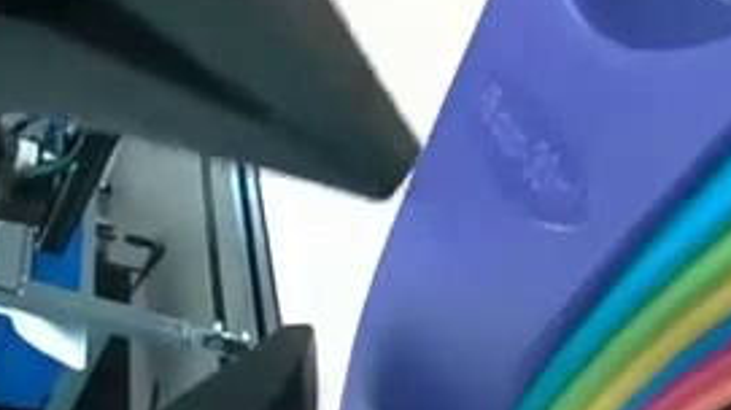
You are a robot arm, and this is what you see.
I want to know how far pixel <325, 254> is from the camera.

27.1 centimeters

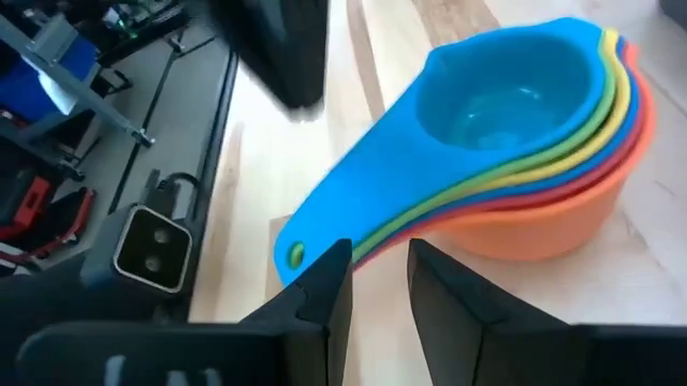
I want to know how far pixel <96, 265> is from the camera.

17.8 centimeters

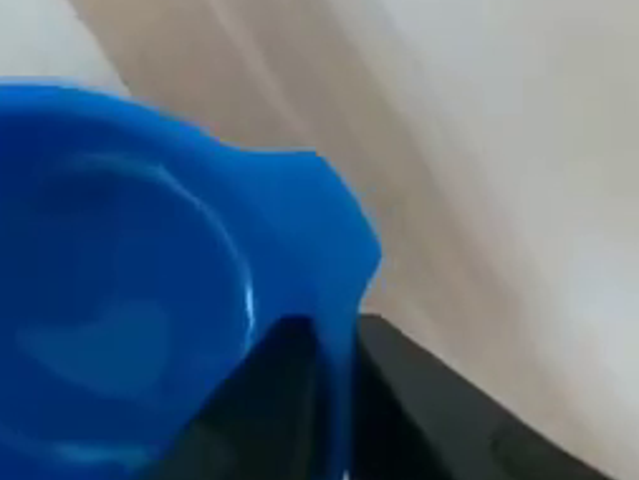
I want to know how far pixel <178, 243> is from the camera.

12.5 centimeters

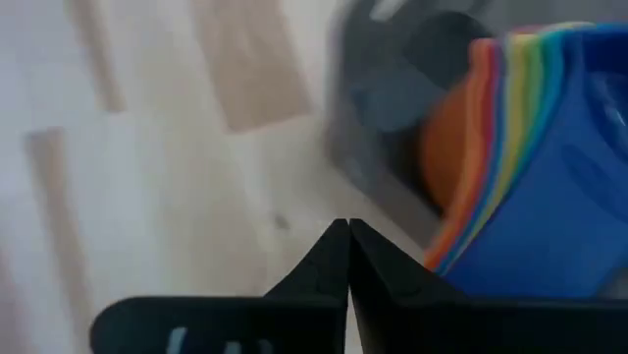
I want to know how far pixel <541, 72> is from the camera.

9.4 centimeters

